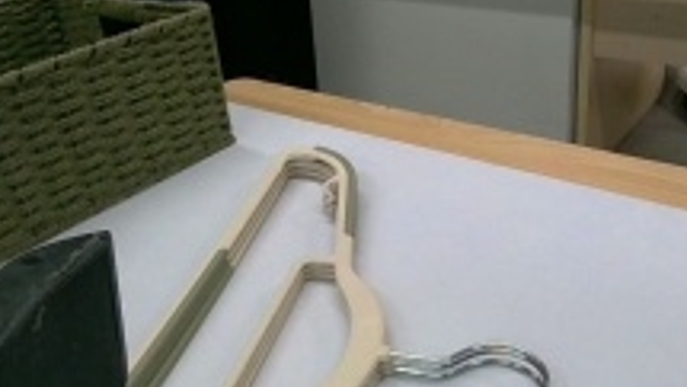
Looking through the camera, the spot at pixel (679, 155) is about 172.7 cm away.
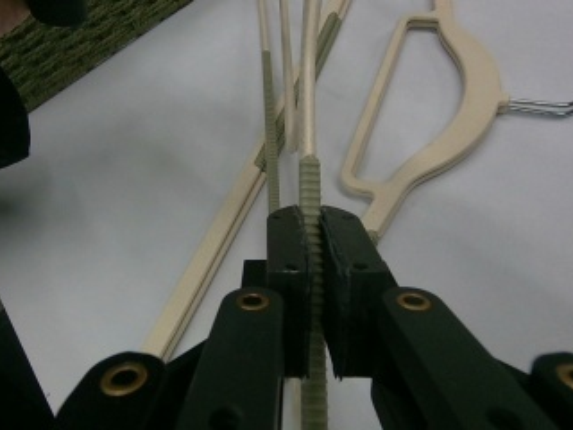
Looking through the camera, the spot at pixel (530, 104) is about 21.8 cm away.
